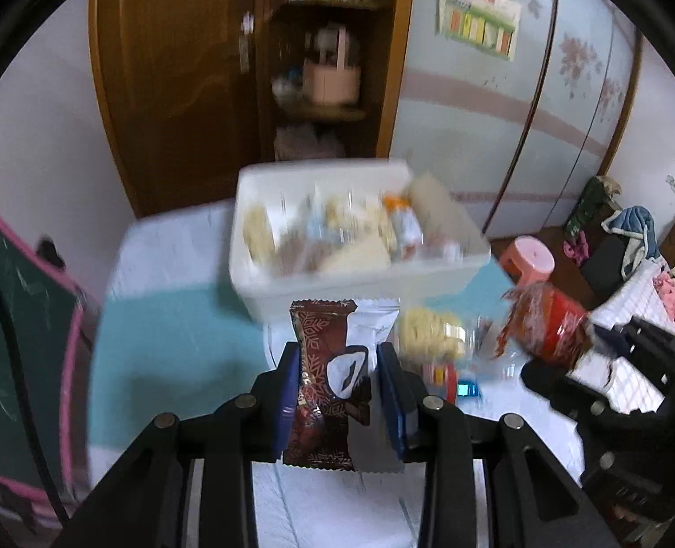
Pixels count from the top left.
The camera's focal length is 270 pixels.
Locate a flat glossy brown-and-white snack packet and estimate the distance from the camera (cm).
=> (332, 381), 10.7 cm
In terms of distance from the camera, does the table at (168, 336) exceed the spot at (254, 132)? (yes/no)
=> No.
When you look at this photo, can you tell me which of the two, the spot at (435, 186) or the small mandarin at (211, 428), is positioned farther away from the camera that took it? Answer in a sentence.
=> I can't see the small mandarin here.
